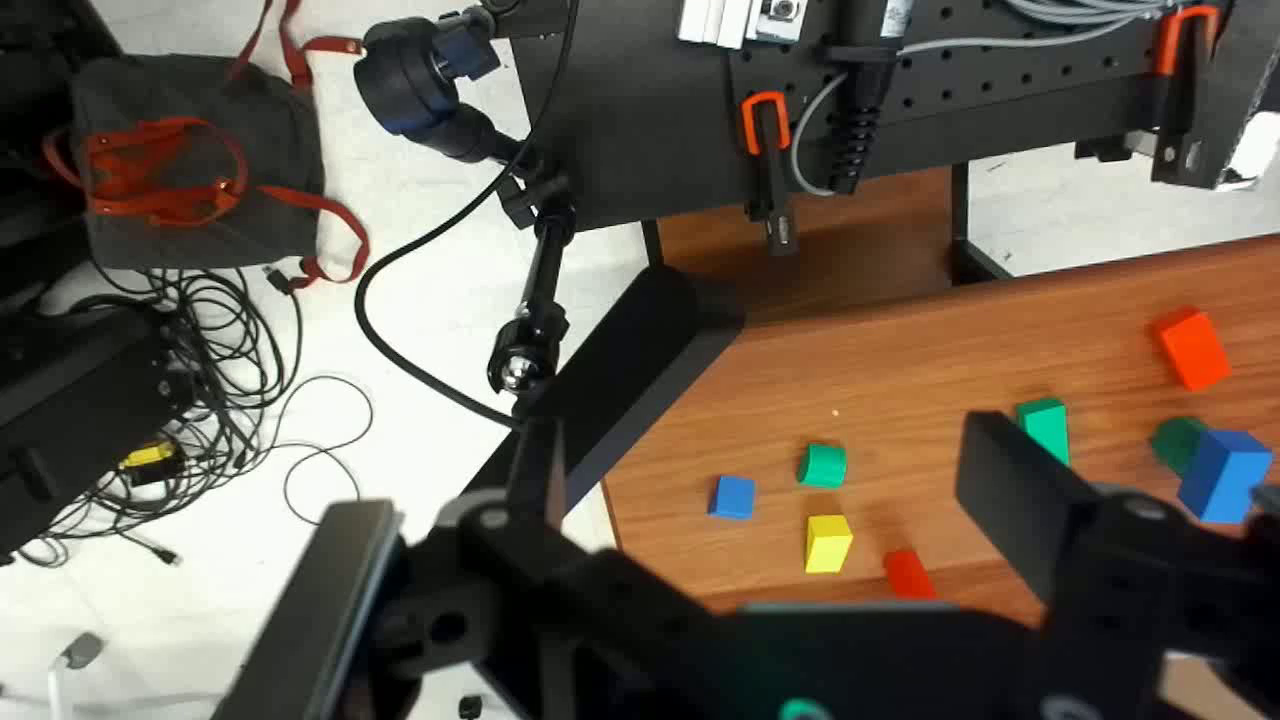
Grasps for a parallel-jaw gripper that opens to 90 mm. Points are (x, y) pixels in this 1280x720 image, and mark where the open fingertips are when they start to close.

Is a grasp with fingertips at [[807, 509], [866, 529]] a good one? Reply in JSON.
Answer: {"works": false, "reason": "slips"}

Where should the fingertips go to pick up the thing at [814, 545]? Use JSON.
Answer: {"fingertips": [[794, 541], [856, 541]]}

